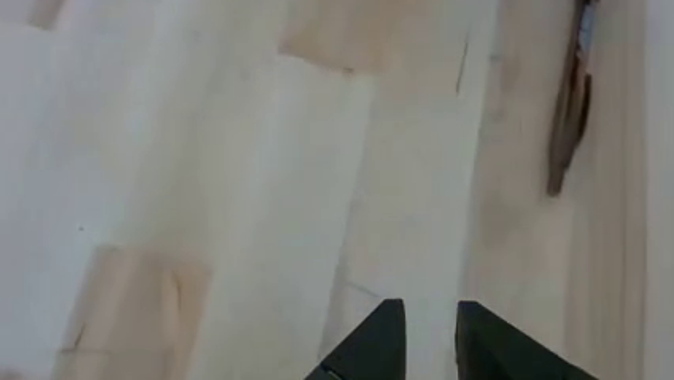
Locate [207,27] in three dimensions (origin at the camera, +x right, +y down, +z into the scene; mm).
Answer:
(-58, -73, 246)

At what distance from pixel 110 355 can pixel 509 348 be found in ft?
0.536

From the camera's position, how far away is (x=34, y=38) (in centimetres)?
23.6

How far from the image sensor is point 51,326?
0.194 metres

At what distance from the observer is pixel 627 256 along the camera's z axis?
208mm

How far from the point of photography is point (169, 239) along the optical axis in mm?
210

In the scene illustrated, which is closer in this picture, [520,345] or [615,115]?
[520,345]

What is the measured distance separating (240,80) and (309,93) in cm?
3.2

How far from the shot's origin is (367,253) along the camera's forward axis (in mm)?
206

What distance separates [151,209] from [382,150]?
3.80 inches

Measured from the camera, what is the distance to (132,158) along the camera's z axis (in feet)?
0.724

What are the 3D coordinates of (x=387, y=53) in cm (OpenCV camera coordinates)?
(2.3, -6.0, 23.3)

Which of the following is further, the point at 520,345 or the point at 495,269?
the point at 495,269

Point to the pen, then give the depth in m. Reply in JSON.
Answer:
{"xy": [574, 85], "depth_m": 0.231}

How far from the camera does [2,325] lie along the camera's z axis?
0.634 feet

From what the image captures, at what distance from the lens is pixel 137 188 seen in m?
0.216

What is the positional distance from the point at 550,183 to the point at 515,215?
0.022 metres
